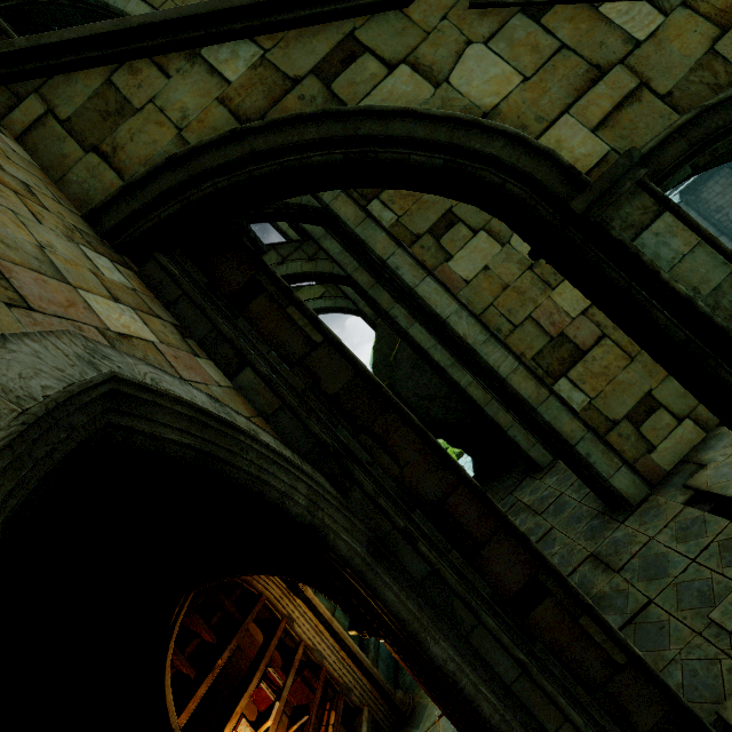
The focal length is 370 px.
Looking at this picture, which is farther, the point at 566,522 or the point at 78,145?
the point at 566,522

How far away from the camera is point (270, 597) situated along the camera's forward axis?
707 centimetres

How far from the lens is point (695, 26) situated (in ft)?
11.3

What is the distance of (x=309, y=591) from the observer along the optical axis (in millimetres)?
7473

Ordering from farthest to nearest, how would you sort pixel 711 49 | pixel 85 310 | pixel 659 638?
1. pixel 659 638
2. pixel 711 49
3. pixel 85 310

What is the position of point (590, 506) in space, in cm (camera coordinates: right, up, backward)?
(486, -303, -791)

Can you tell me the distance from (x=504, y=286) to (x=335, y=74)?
5.17m

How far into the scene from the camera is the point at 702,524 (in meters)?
5.51

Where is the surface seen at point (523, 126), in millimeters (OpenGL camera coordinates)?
(1488, 2267, -3463)

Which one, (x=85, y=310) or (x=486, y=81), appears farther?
(x=486, y=81)

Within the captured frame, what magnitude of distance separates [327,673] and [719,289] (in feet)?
27.2

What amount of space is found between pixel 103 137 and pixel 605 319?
27.6 feet

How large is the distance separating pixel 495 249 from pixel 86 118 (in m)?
6.81

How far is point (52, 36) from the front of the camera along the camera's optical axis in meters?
3.75

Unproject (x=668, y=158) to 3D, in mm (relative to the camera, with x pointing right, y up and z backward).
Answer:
(2786, 1912, -3371)

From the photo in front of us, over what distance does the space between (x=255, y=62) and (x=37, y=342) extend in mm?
3752

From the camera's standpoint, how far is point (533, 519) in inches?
362

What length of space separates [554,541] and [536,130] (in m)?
7.86

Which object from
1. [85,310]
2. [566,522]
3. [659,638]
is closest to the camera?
[85,310]

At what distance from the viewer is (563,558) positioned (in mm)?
7188

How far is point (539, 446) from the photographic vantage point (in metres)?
11.1

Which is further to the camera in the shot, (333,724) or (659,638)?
(333,724)

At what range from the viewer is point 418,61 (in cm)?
362
